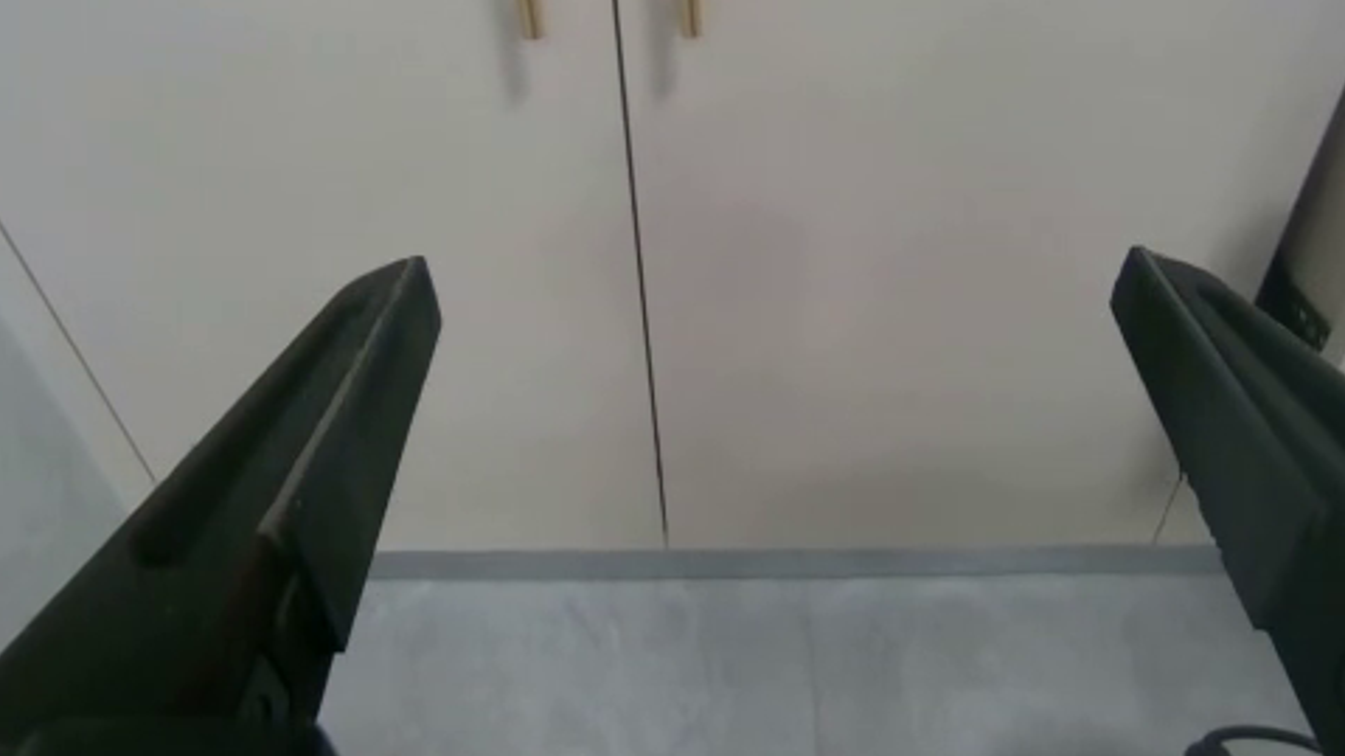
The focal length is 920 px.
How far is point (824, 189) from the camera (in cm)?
55.1
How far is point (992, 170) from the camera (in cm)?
54.4
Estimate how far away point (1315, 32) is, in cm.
49.3
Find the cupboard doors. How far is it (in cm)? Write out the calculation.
Position in the image: (944, 172)
Edge pixels: (638, 177), (1301, 177)
Span in the image = 1301 - 638 = 663 px
True span ≈ 40.1 cm
Depth = focal length * true span / span in the image = 920 * 40.1 / 663 = 55.6 cm
